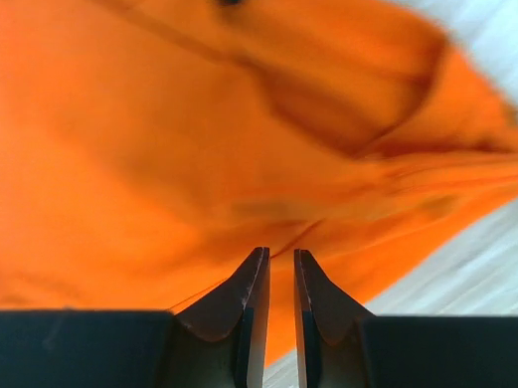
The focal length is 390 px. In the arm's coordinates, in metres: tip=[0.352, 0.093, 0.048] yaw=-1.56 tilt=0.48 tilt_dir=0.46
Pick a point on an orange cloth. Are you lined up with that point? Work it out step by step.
Orange cloth: at (147, 144)
Where the gripper would land: (295, 226)
Error right in the image ≈ -0.065 m
Error up in the image ≈ 0.035 m
Image right, in the arm's axes = (cos(yaw), sin(yaw)) = (cos(-1.56), sin(-1.56)) = (0.011, -1.000)
Image up, in the arm's axes = (-sin(yaw), cos(yaw)) = (1.000, 0.011)
Move = error right × image right + error up × image up = -0.065 × (0.011, -1.000) + 0.035 × (1.000, 0.011) = (0.034, 0.065) m
Goal = tip + move = (0.352, 0.093) + (0.034, 0.065) = (0.386, 0.158) m
Length of the move = √(0.034² + 0.065²) = 0.073 m
Lined up (within 0.02 m)? 0.073 ≥ 0.02, so no
